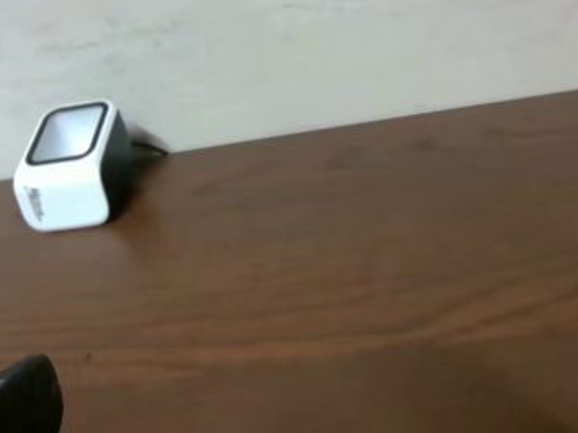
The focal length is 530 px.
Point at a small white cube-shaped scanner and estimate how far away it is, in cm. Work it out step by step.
Location: (72, 178)
Edge pixels: (34, 228), (118, 113)
Size in the image = sqrt((118 - 34)^2 + (228 - 113)^2) = 142 px
True size ≈ 13.5 cm
Depth = focal length * true size / size in the image = 530 * 13.5 / 142 = 50.4 cm
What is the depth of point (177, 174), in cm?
56.9
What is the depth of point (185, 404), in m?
0.304
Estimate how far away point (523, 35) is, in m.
0.556
